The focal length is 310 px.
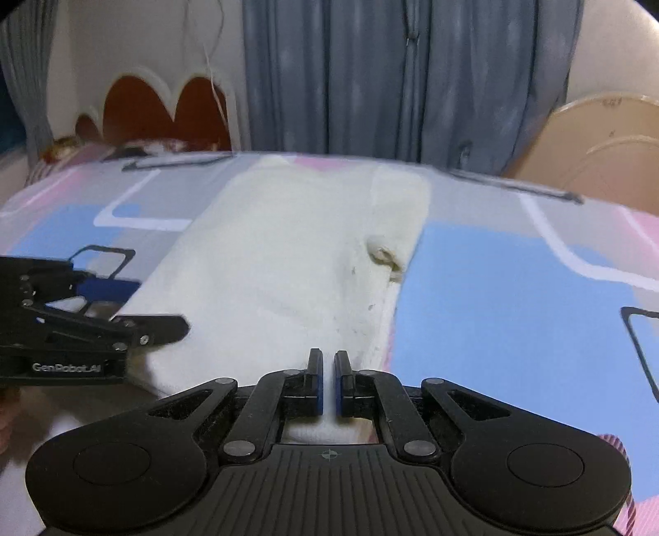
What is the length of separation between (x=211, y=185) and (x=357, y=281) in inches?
11.00

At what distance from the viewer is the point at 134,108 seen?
4.006 ft

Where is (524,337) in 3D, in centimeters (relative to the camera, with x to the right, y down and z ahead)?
(12.9, 3.4, 17.1)

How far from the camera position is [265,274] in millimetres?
180

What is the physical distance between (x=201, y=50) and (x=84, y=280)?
1.491 meters

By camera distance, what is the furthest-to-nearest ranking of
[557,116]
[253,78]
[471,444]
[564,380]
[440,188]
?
1. [253,78]
2. [557,116]
3. [440,188]
4. [564,380]
5. [471,444]

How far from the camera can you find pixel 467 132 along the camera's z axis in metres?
0.948

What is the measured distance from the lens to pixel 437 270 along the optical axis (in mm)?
221

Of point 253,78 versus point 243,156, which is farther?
point 253,78

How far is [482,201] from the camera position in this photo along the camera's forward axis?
1.035ft

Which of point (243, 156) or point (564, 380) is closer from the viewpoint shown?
point (564, 380)

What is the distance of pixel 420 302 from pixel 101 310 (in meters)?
0.242

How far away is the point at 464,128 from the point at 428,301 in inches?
41.24

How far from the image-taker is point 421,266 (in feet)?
0.741

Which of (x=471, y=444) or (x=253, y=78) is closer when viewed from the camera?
(x=471, y=444)

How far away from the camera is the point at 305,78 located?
39.13 inches

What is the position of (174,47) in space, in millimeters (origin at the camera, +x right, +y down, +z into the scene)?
(-775, -1191, 1032)

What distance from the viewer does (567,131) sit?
0.839 meters

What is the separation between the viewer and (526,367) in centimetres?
15.4

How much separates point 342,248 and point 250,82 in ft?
4.122

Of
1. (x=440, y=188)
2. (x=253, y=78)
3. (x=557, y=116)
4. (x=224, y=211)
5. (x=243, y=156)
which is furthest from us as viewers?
(x=253, y=78)

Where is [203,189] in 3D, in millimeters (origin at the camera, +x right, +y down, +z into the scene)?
(-155, -120, 343)

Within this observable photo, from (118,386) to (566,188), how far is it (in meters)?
1.501
